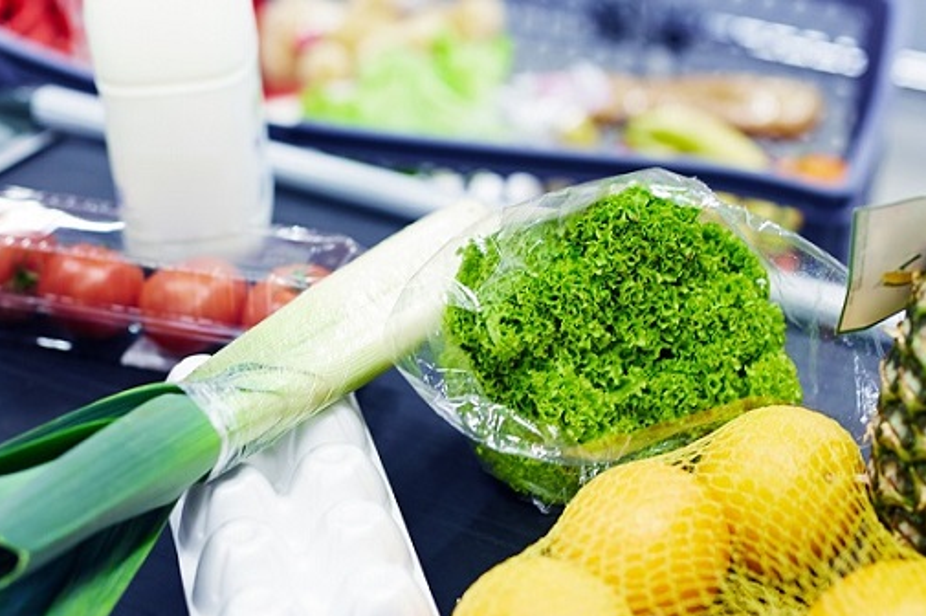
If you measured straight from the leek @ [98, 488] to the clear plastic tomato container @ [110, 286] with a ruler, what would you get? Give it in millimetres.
309 millimetres
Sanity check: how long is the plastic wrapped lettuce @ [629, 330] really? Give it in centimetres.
23 centimetres
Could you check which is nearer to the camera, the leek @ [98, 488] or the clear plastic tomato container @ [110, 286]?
the leek
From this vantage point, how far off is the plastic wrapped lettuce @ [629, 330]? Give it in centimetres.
89 centimetres
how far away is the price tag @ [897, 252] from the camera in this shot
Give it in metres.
0.82 metres
